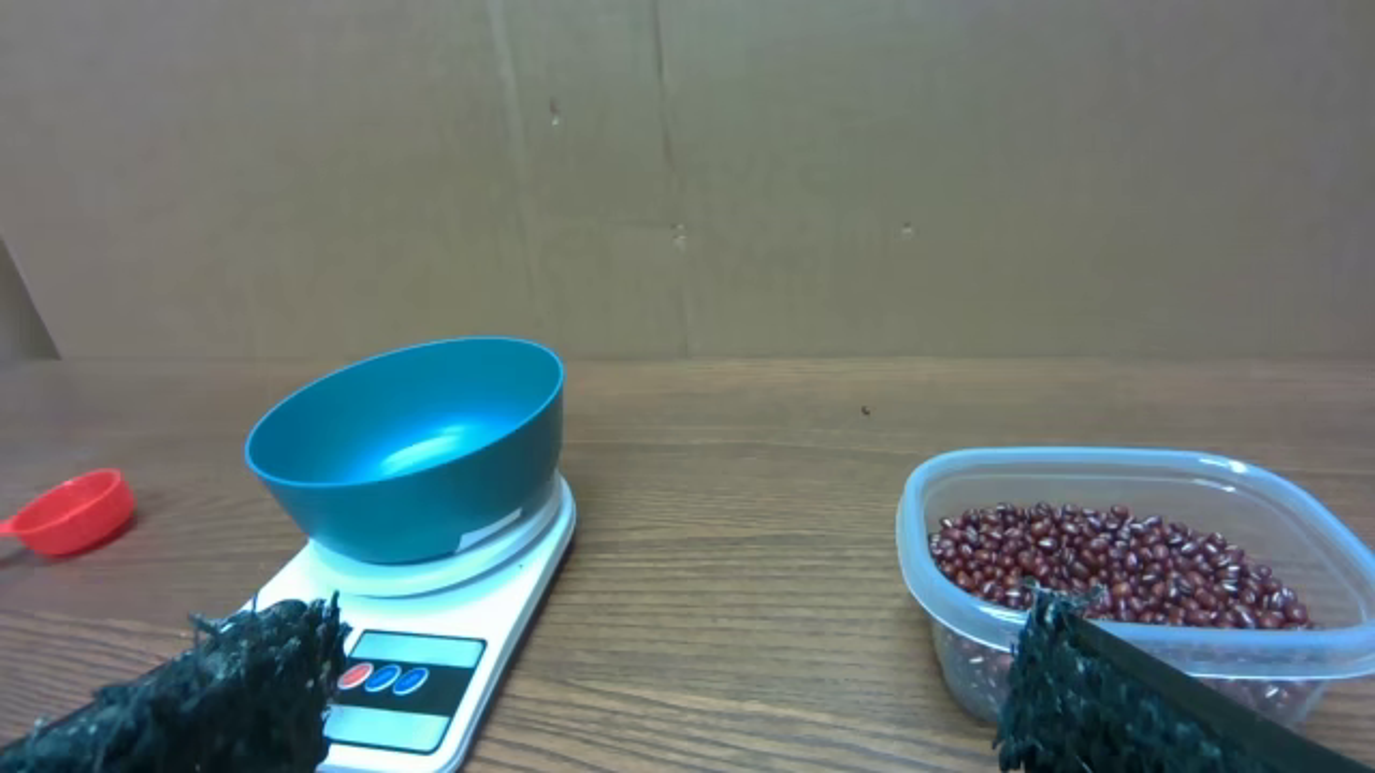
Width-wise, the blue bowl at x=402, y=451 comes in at 14 centimetres.
